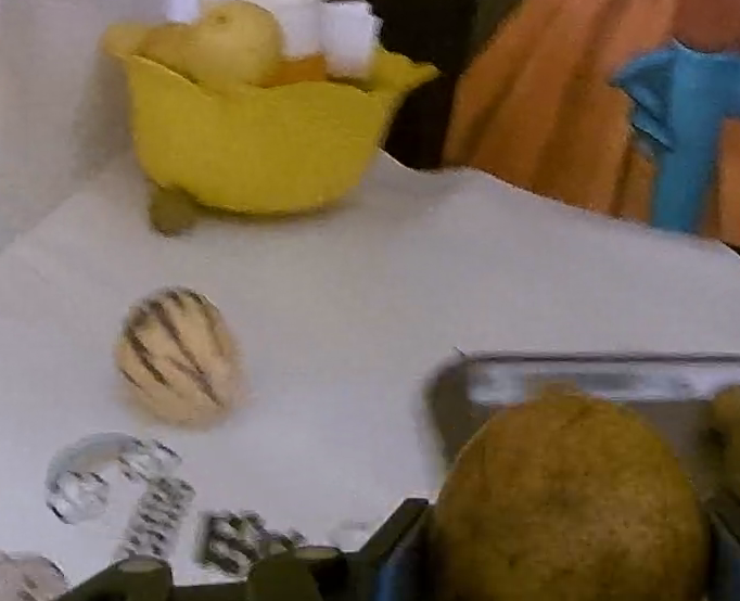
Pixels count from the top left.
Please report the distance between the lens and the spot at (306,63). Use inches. 19.3 inches
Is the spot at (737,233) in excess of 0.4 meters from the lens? yes
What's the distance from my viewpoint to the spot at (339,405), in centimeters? 35.6 centimeters
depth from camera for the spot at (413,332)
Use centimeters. 42.1 centimeters
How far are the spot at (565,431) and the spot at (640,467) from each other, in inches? 0.5 inches
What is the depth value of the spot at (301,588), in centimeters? 9.4 centimeters
